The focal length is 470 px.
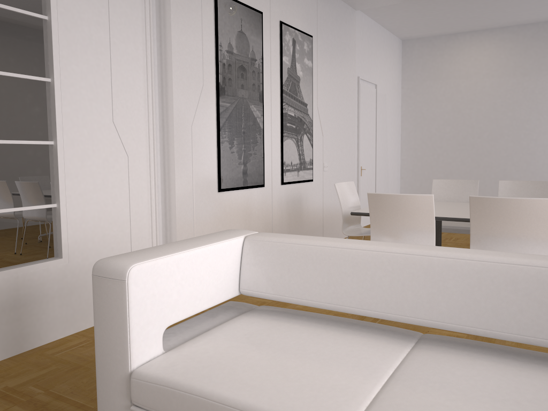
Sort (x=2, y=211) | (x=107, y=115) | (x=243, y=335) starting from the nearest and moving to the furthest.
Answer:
(x=243, y=335) < (x=2, y=211) < (x=107, y=115)

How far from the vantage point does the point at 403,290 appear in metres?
1.69

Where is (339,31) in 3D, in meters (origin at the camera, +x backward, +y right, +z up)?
(-6.50, 0.90, 2.25)

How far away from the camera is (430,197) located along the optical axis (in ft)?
10.7

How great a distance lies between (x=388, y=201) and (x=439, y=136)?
656 centimetres

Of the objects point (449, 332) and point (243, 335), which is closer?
point (243, 335)

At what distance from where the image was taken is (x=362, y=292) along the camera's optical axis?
1769 mm

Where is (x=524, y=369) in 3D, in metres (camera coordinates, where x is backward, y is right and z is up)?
(-1.48, 0.78, -0.54)

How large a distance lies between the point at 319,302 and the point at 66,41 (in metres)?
2.46

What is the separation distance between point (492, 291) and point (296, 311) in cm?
84

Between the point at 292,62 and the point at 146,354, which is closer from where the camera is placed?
the point at 146,354

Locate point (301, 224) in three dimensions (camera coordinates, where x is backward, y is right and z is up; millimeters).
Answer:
(-5734, 333, -350)

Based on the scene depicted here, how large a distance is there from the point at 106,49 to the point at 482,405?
320cm

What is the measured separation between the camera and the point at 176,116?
3809mm

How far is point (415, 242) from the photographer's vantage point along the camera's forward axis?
338cm

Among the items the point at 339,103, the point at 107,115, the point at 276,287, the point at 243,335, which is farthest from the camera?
the point at 339,103

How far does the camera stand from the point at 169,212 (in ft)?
12.7

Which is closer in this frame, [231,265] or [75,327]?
[231,265]

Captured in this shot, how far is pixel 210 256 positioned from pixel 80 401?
1.15 meters

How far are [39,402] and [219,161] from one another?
8.03 ft

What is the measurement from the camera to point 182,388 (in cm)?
142

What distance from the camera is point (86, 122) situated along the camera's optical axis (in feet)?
10.8

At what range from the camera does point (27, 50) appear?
2943mm
